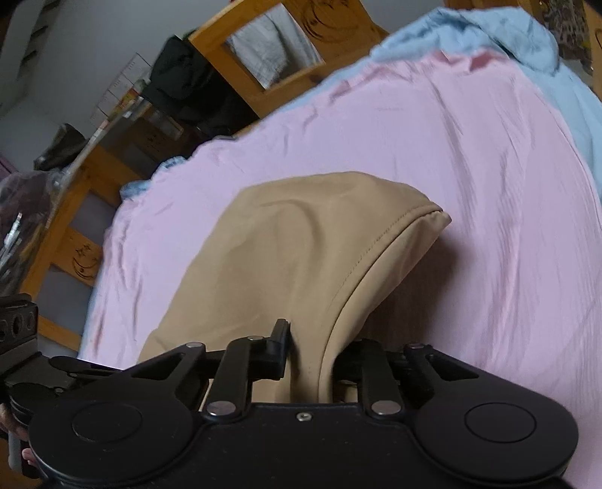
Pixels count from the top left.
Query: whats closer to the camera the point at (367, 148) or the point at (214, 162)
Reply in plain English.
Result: The point at (367, 148) is nearer the lens.
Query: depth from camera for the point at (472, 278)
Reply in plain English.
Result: Looks like 16.8 cm.
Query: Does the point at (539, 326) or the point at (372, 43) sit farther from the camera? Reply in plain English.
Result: The farther one is the point at (372, 43).
